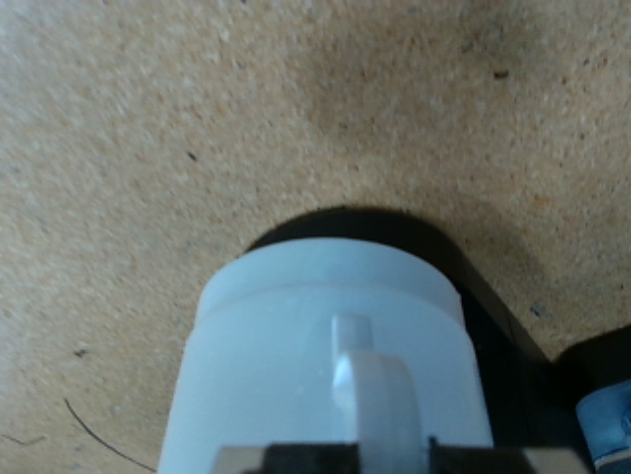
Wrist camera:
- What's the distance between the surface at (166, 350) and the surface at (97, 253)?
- 3 inches.
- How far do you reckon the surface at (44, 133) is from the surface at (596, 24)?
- 8 inches.
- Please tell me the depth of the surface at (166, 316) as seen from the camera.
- 12 inches.
